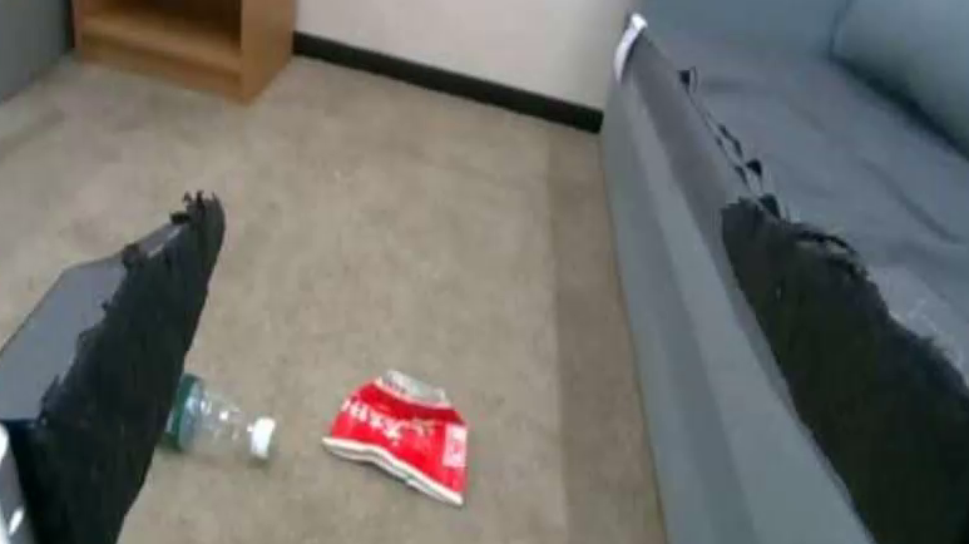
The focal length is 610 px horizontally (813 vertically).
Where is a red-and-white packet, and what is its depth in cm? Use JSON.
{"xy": [398, 423], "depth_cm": 73.4}
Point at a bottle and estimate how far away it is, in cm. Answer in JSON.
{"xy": [206, 423], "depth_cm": 68.1}
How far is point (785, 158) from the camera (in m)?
0.701
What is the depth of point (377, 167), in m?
1.252
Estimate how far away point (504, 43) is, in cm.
155.2
